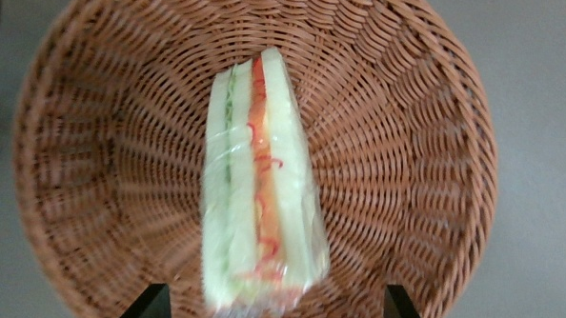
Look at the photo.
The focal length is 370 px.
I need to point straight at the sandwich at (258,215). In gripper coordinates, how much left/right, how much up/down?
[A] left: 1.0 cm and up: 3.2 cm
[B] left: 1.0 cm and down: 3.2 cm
[A]
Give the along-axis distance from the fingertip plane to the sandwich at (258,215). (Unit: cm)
0.9 cm
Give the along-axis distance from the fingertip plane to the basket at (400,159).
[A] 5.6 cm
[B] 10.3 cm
[B]
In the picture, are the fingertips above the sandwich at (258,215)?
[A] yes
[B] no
[B]
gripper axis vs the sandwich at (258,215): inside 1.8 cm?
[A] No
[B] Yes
[A]
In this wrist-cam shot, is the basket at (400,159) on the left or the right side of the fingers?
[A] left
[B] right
[B]
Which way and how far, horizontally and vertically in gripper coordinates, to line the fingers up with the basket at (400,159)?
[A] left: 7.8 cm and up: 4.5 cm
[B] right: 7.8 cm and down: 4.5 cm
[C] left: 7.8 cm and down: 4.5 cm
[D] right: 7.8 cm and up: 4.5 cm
[D]
